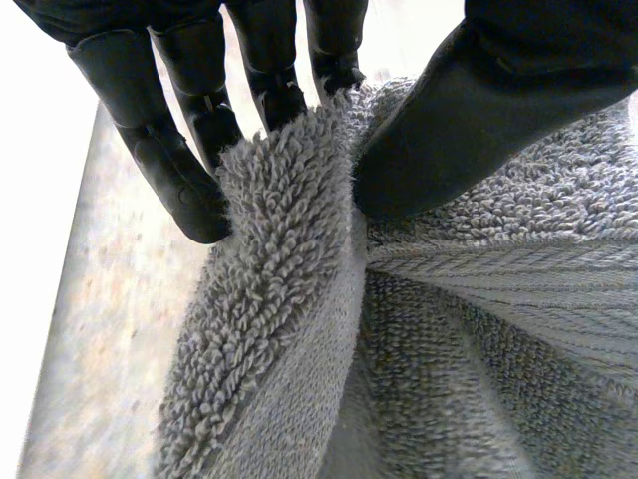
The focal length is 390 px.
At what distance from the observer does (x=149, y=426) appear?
1.585ft

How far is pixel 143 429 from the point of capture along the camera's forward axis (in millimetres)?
481

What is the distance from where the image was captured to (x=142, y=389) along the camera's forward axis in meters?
0.499
